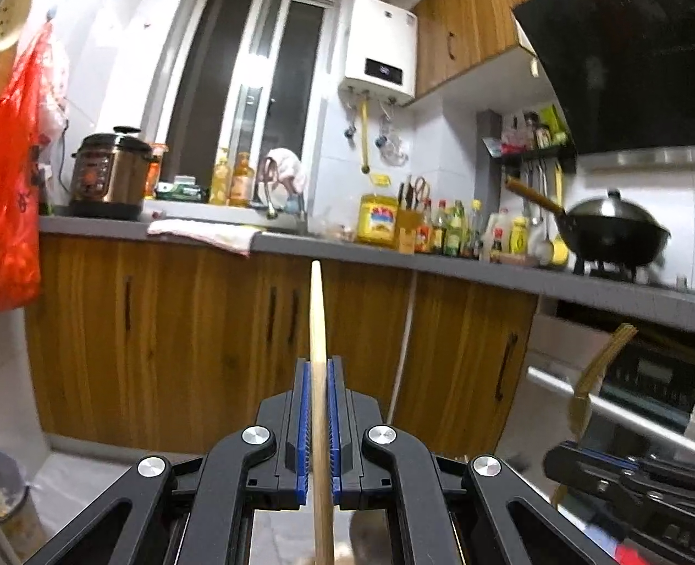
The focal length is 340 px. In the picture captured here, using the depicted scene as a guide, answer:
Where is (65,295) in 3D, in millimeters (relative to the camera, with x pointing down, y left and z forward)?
(34, 770, 693)

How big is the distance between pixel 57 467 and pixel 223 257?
91.5 cm

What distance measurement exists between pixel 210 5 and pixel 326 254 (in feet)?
5.287

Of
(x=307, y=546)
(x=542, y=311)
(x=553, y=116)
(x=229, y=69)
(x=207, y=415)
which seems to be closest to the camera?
(x=542, y=311)

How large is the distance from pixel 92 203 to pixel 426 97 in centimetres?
141.8

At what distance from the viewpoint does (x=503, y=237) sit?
1252 mm

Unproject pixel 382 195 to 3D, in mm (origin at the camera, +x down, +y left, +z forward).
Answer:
(-384, -159, 1454)

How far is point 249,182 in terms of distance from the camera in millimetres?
1407

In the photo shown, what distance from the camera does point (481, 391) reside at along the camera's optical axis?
2.369 feet

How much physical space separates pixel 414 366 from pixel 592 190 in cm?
90.2

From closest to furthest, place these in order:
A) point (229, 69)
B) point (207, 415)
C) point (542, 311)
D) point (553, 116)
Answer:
point (542, 311) < point (207, 415) < point (553, 116) < point (229, 69)

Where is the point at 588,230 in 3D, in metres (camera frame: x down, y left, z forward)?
(-0.125, -0.585, 0.663)

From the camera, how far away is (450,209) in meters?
1.341

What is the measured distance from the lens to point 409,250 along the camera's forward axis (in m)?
1.406

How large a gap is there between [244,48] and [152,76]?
0.582 metres

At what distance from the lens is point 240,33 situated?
136.4cm

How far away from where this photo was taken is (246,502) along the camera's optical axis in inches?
2.54

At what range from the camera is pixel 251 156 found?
1.486 meters

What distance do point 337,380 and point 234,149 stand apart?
5.253ft

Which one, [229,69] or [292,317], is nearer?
[292,317]

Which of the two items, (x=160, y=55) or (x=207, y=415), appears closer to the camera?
(x=207, y=415)

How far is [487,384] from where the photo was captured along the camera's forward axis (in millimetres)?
708

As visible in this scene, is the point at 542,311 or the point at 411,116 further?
the point at 411,116
